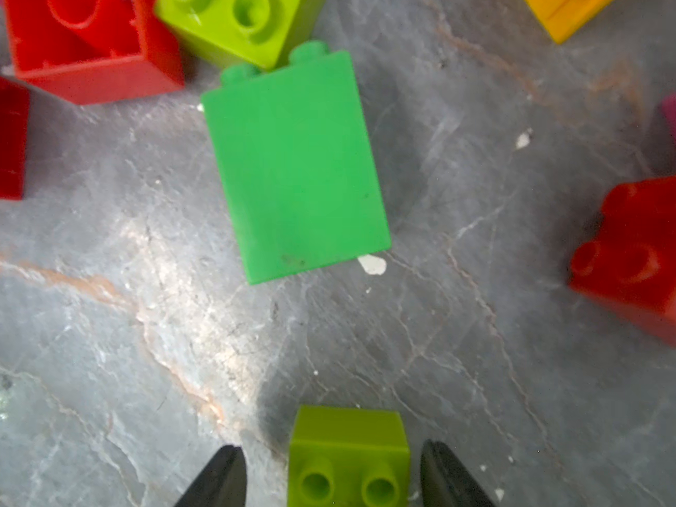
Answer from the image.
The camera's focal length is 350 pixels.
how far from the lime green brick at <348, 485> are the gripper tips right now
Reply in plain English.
The lime green brick at <348, 485> is located 7 mm from the end effector's fingertips.
